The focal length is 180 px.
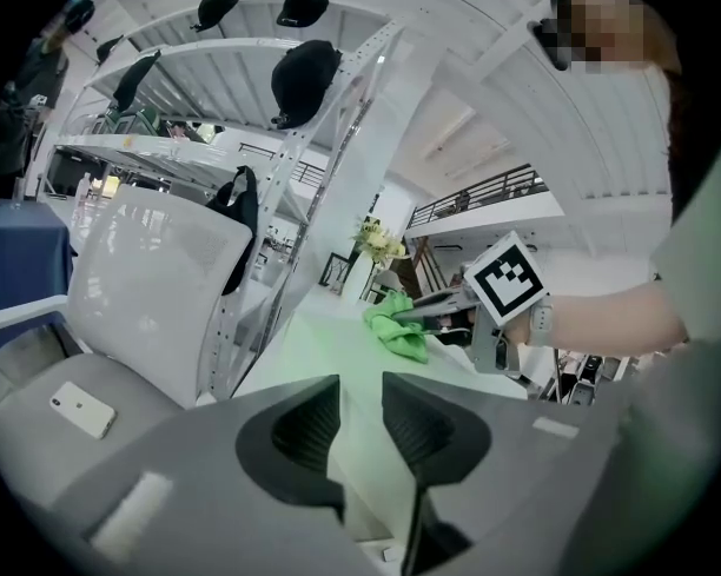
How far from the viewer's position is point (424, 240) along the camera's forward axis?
5238 mm

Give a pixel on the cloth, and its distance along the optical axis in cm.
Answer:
[396,326], 23.5 cm

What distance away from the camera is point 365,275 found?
648 millimetres

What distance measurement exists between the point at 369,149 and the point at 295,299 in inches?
31.98

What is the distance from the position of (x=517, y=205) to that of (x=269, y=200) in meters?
3.72

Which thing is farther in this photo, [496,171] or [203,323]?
[496,171]

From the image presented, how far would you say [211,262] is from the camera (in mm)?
261

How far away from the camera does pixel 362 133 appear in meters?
0.72

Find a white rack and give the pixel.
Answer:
(343, 144)

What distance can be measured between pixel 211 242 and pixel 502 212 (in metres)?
3.94

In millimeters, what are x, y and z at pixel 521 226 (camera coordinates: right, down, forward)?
(2825, -1085, 2400)

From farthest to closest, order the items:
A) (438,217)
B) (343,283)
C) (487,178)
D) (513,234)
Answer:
1. (438,217)
2. (487,178)
3. (343,283)
4. (513,234)

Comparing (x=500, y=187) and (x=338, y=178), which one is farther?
(x=500, y=187)

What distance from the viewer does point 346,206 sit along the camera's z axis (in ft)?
2.53

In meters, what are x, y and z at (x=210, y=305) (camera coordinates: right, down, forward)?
(-0.250, 0.029, 0.244)

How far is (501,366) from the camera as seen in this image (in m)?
0.18

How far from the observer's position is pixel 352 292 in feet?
2.12

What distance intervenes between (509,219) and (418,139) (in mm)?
3133

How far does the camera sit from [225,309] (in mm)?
343
